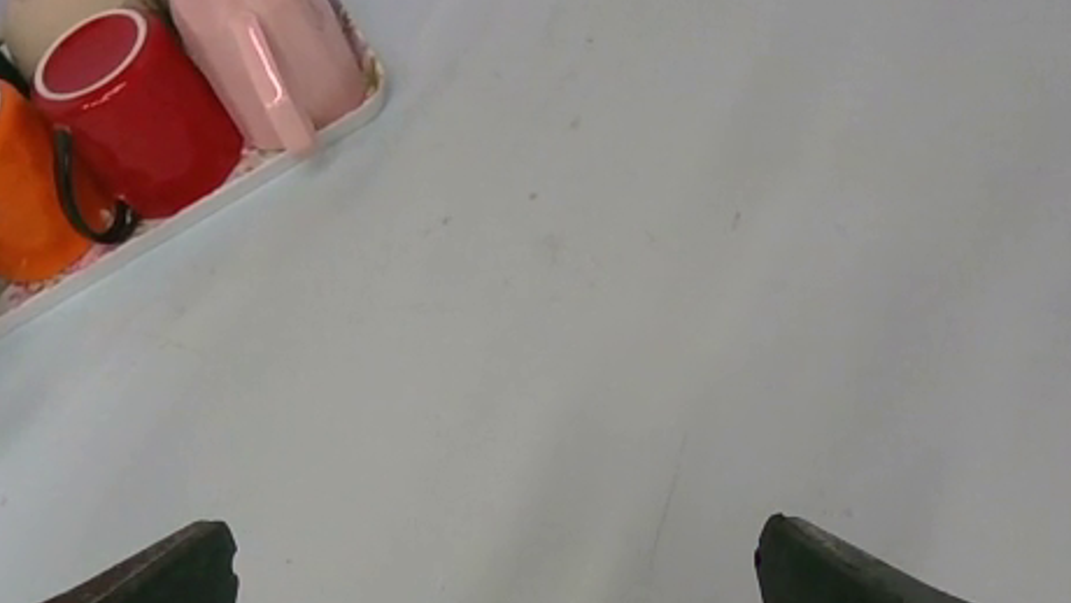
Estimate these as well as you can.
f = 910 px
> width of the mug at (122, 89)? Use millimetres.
Just about 111 mm.
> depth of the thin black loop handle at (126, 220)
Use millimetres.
About 526 mm from the camera.
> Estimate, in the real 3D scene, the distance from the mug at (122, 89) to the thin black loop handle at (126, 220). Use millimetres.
79 mm
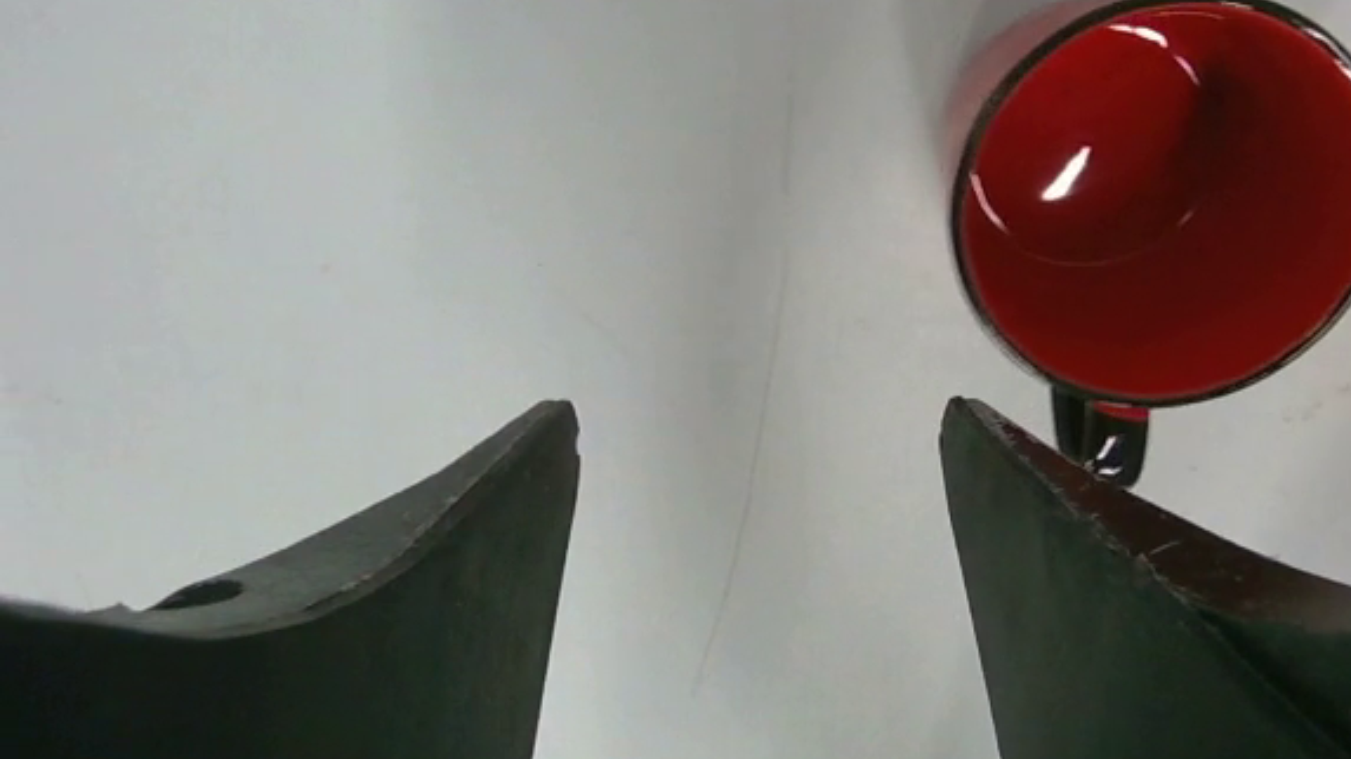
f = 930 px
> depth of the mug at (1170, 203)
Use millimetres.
About 263 mm from the camera.
